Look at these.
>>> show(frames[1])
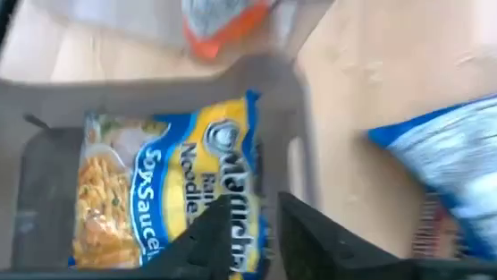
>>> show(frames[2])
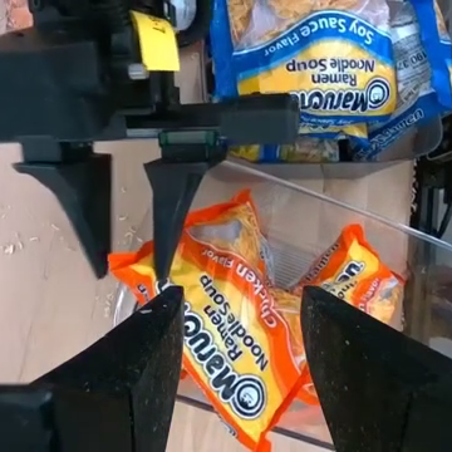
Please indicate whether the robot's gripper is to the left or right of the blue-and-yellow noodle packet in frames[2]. Left
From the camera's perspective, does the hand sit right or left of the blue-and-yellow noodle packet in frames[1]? Right
